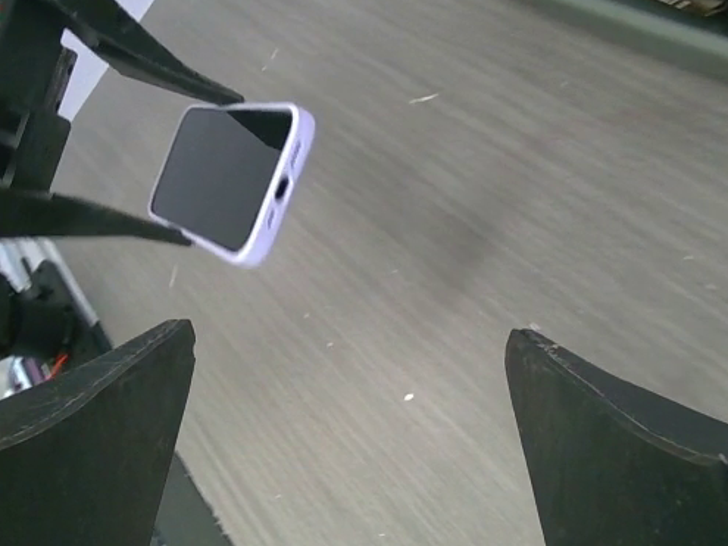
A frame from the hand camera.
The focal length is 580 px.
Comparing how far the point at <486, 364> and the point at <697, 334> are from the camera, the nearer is the point at <697, 334>.
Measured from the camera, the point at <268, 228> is 9.8in away.
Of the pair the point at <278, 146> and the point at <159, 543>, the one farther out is the point at <159, 543>.
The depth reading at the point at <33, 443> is 3.0in.
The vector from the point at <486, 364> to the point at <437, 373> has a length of 1.4in.
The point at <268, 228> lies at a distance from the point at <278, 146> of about 1.4in.
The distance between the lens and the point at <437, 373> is 16.2in.
